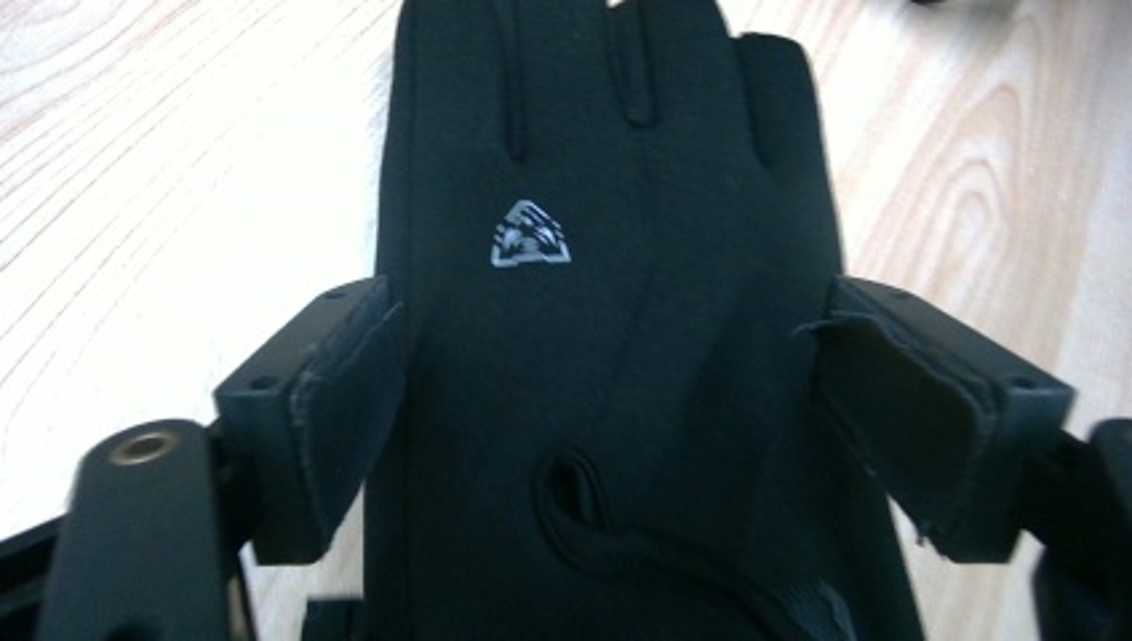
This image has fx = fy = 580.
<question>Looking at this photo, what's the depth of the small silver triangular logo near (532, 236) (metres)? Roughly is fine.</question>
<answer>0.13 metres or so.</answer>
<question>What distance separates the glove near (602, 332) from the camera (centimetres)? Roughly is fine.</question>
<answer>Estimated at 12 centimetres.</answer>
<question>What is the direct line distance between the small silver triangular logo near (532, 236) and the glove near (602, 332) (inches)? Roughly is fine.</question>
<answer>Just about 1 inch.</answer>
